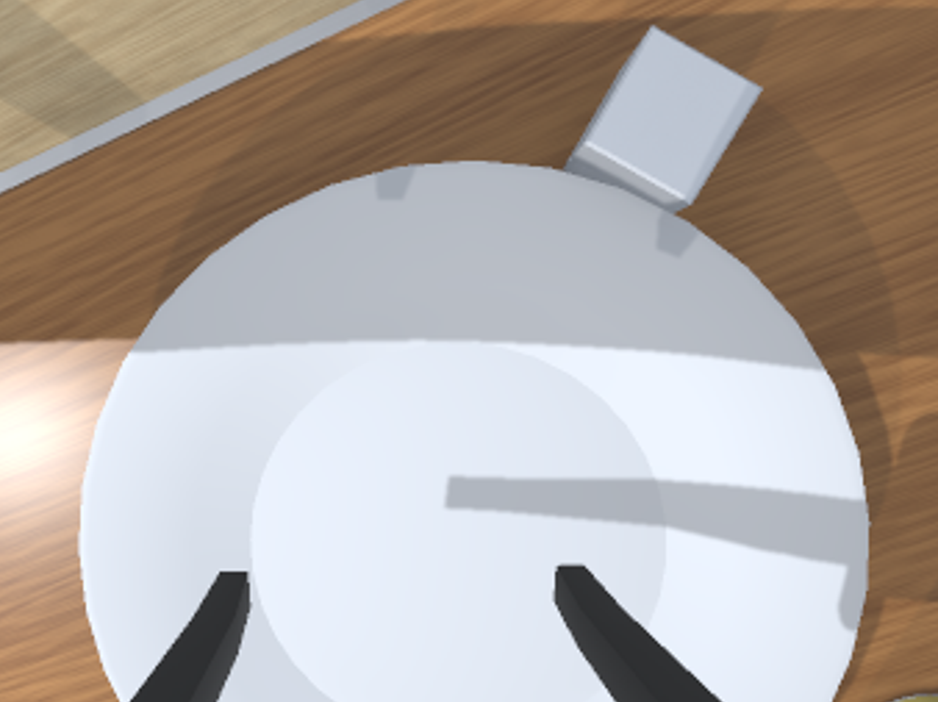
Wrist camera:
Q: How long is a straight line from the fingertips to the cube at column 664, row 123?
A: Roughly 134 mm.
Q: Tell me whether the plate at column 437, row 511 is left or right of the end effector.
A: Right.
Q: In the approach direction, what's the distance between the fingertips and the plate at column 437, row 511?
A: Roughly 62 mm.
